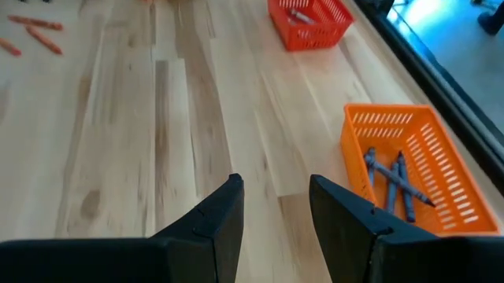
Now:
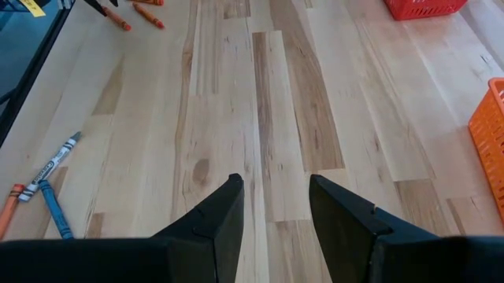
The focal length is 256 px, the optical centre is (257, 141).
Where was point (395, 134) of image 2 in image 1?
[281, 153]
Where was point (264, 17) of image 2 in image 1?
[168, 46]
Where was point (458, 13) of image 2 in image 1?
[337, 45]
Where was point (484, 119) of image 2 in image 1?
[346, 138]
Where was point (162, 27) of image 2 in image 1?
[59, 53]
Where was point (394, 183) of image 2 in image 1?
[278, 198]
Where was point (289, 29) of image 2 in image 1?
[192, 58]
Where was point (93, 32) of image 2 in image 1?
out of view
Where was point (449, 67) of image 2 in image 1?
[328, 92]
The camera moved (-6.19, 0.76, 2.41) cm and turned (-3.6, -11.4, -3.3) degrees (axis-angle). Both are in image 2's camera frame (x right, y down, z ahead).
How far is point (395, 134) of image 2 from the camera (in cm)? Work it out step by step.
Match in image 1: (281, 153)
Lens distortion: small
With the camera's turn undone = (281, 153) rotated by (3.6, 11.4, 3.3) degrees = (334, 140)
Disparity in x = 334 − 395 = -61 px
Pixels from centre = 334 − 257 = 77 px
Depth = (focal length × move right − pixels from centre × move ahead) ÷ disparity = (256 × (-6.19) − 77 × 2.41) ÷ (-61) = (-1584.64 − 185.57) ÷ (-61) = -1770.21 ÷ (-61) = 29.0 cm
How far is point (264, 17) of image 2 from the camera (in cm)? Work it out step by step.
Match in image 1: (168, 46)
Lens distortion: small
With the camera's turn undone = (168, 46) rotated by (3.6, 11.4, 3.3) degrees = (226, 29)
Disparity in x = 226 − 264 = -38 px
Pixels from centre = 226 − 257 = -31 px
Depth = (focal length × move right − pixels from centre × move ahead) ÷ disparity = (256 × (-6.19) − (-31) × 2.41) ÷ (-38) = (-1584.64 − (-74.71)) ÷ (-38) = -1509.93 ÷ (-38) = 39.7 cm
